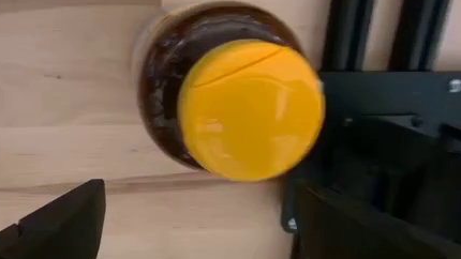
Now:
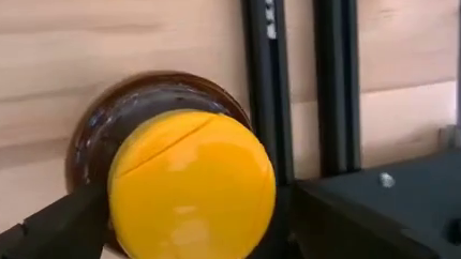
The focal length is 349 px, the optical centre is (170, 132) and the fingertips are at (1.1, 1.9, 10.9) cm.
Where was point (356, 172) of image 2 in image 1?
[426, 72]
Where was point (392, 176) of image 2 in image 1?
out of view
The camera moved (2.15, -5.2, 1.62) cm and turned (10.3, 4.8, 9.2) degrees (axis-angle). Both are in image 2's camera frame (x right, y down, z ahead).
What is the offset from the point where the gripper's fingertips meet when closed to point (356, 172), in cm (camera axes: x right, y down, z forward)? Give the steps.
In image 1: (426, 72)
Lens distortion: small
Corrected for the turn = (426, 72) rotated by (-10.3, -4.8, -9.2) degrees = (372, 102)
Parallax in y = 102 - 172 = -70 px
Pixels from centre = 102 - 132 = -30 px
Depth = (focal length * move down - pixels from centre * move ahead) / parallax = (349 * (-5.2) - (-30) * 1.62) / (-70) = (-1814.8 - (-48.6)) / (-70) = -1766.2 / (-70) = 25.2 cm
Right of the camera: about 13.6 cm
Down from the camera: about 3.0 cm
Offset = (right, down, depth) - fingertips = (13.6, 3.0, 25.2) - (1.1, 1.9, 10.9) = (12.5, 1.1, 14.3) cm
Between the fingers? no
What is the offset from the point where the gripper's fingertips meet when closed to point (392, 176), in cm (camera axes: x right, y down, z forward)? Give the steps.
In image 1: out of view, so can't triangulate
Depth by eye: about 24.9 cm
Right of the camera: about 16.1 cm
Down from the camera: about 3.2 cm
Offset = (right, down, depth) - fingertips = (16.1, 3.2, 24.9) - (1.1, 1.9, 10.9) = (15.0, 1.3, 14.0) cm
Between the fingers? no
